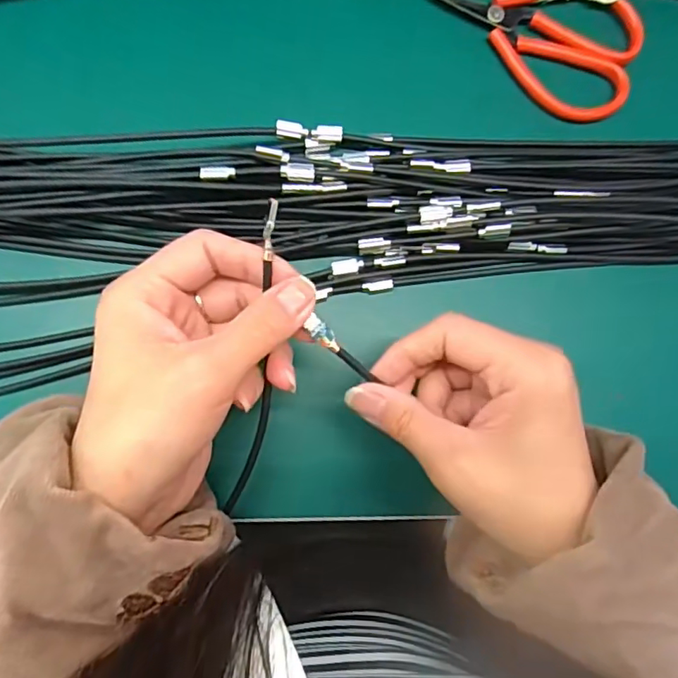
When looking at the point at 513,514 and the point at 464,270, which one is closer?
the point at 513,514

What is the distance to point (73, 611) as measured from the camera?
18.2 cm

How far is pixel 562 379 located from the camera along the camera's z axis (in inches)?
8.28

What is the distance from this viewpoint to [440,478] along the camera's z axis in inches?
8.76

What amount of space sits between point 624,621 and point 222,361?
175 millimetres

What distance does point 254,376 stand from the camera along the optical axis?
0.790ft

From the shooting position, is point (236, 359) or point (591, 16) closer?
point (236, 359)

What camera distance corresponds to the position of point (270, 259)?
229 mm

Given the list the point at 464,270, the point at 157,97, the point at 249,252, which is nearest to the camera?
the point at 249,252

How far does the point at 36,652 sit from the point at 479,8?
373 mm

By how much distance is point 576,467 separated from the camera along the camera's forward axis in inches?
8.43

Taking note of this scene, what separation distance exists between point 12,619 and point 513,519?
0.18 meters

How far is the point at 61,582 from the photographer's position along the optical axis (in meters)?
0.18

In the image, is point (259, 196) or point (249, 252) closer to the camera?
point (249, 252)

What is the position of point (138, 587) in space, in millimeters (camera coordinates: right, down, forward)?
(-72, 89, 193)

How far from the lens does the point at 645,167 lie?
0.31 m

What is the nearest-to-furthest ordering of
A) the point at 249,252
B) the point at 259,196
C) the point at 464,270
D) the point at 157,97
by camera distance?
the point at 249,252
the point at 259,196
the point at 464,270
the point at 157,97

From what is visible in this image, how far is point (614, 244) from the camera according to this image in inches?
12.17

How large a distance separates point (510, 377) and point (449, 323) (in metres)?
0.03

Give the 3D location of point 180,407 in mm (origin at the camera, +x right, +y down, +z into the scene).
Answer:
(-57, 25, 195)

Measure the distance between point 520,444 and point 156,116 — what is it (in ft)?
1.20

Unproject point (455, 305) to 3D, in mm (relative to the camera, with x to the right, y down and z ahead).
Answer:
(211, -60, 983)

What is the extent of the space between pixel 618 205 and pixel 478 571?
0.686 feet
